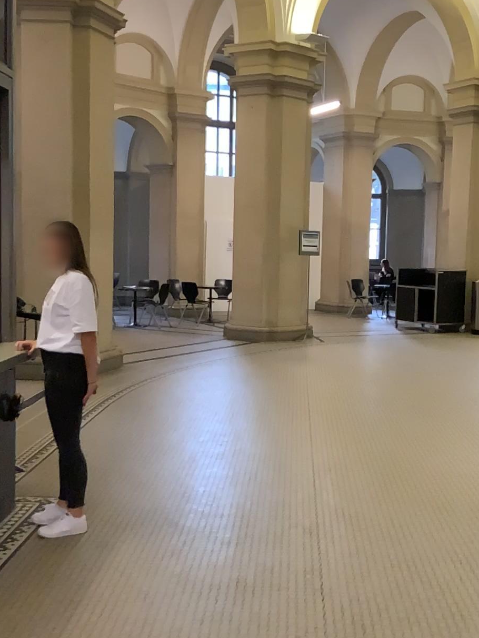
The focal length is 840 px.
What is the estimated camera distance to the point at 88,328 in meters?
4.44

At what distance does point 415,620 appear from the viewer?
3.54 metres

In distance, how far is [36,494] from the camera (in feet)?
16.2

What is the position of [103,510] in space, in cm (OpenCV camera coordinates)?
(-77, 109, 485)

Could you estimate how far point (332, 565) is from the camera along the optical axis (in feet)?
13.5

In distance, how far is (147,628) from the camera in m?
3.47

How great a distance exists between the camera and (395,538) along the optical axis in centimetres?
447

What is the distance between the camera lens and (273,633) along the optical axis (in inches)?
136

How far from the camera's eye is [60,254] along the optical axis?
14.5 feet

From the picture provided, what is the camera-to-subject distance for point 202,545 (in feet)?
14.3
